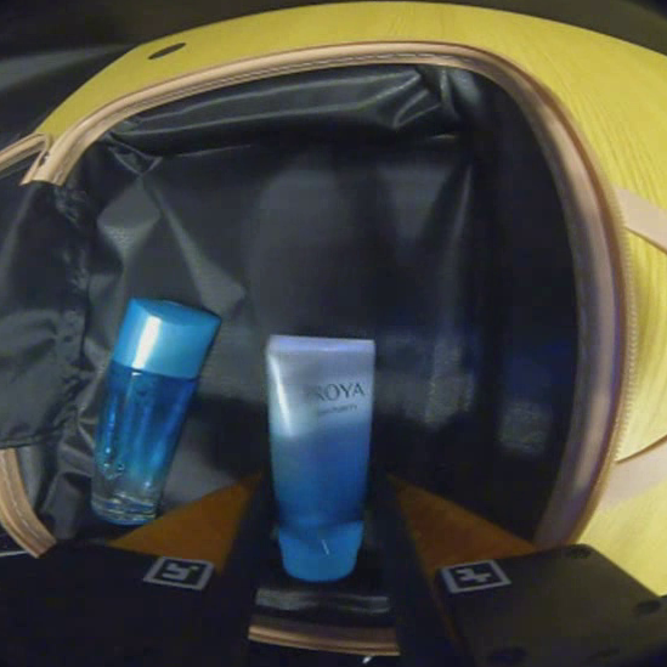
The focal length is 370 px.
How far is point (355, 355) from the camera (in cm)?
11.9
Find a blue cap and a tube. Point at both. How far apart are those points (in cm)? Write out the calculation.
Blue cap: pixel (321, 549), depth: about 13.1 cm
Tube: pixel (321, 367), depth: about 11.8 cm
Difference across the image: about 8.4 cm
Depth difference = 13.1 - 11.8 = 1.3 cm
Total distance = sqrt(difference across the image^2 + depth difference^2) = sqrt(8.4^2 + 1.3^2) = 8.5 cm
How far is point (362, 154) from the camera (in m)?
0.165
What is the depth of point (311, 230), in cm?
17.0
